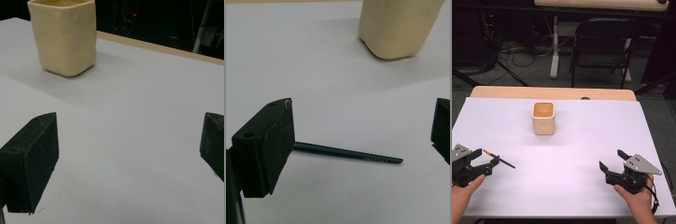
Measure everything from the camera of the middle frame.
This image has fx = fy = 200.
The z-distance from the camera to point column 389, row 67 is 28.4 centimetres.
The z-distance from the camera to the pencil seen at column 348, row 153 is 18.7 centimetres.
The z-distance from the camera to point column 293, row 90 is 23.4 centimetres.
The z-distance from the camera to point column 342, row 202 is 16.1 centimetres.
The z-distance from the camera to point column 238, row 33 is 29.0 centimetres.
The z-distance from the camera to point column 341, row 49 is 29.8 centimetres.
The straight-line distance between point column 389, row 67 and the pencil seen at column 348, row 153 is 15.4 centimetres.
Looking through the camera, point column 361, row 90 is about 24.8 centimetres away.
